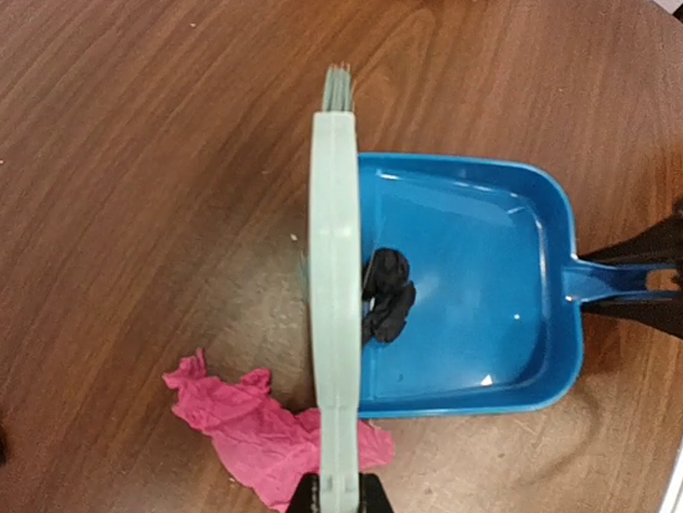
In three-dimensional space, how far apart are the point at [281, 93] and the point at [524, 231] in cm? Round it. 15 cm
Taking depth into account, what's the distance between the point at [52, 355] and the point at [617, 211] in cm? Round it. 33 cm
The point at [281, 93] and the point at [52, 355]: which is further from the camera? the point at [281, 93]
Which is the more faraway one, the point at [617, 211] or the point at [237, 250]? the point at [617, 211]
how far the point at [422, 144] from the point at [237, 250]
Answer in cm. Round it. 11 cm
